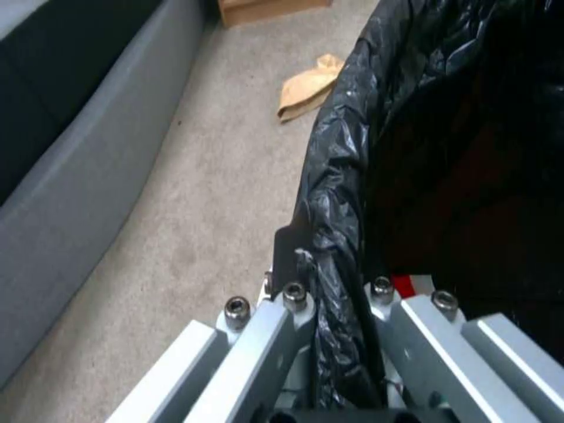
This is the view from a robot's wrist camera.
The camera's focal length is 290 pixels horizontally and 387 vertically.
[INFO] the spot at <144, 149> behind the spot at <74, 392> (depth) (centimetres): 21.7
[INFO] distance from camera to the spot at <118, 328> (centimetres): 52.0
[INFO] further back: the spot at <102, 349> or the spot at <272, 86>: spot at <272, 86>
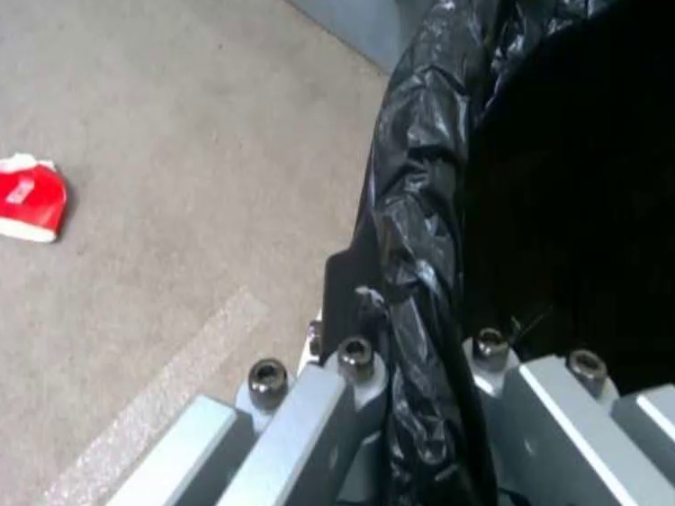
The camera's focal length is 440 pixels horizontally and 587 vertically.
[INFO] the spot at <29, 191> behind the spot at <80, 458> (depth) (centimetres): 13.7
[INFO] distance from camera to the spot at <111, 113> (centimetres): 69.4
[INFO] further back: the spot at <111, 341> or the spot at <59, 4>: spot at <59, 4>
